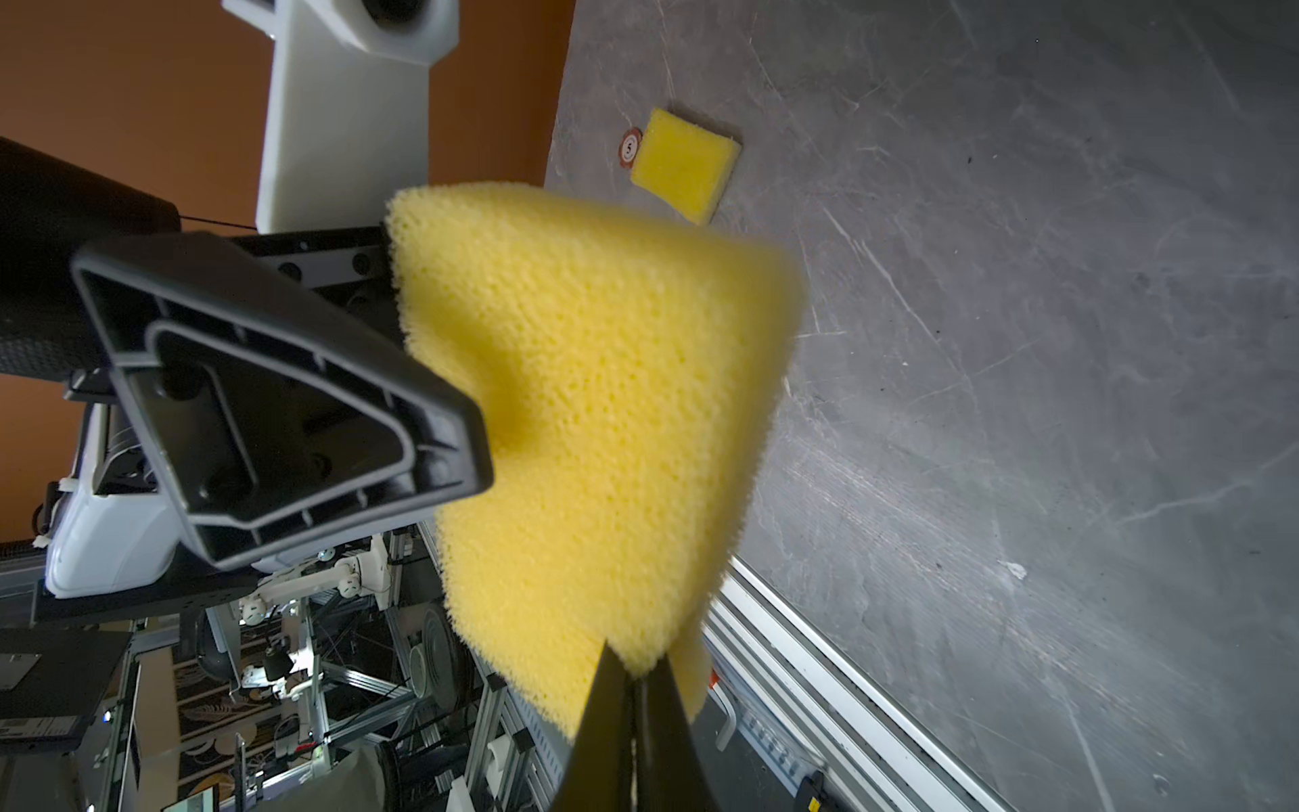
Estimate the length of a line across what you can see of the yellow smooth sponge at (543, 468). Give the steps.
True size ≈ 10.5 cm
Edges: (495, 667), (607, 208)
Apparent size = √((607 - 495)² + (667 - 208)²) = 472 px
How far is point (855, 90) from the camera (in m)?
0.33
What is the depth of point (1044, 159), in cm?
25.2
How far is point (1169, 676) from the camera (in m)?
0.22
